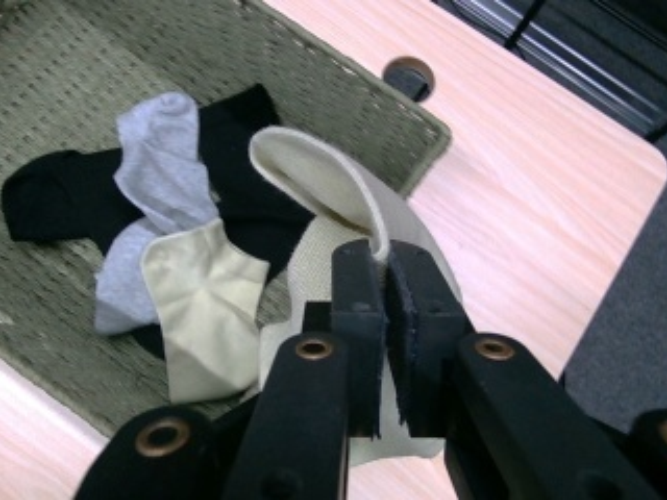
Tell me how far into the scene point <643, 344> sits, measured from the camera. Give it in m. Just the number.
1.047
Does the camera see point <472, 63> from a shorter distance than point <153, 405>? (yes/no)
No.
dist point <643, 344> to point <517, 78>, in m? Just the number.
0.916
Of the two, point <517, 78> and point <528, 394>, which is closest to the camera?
point <528, 394>
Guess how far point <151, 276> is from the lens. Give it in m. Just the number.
0.333
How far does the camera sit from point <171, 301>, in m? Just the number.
0.340
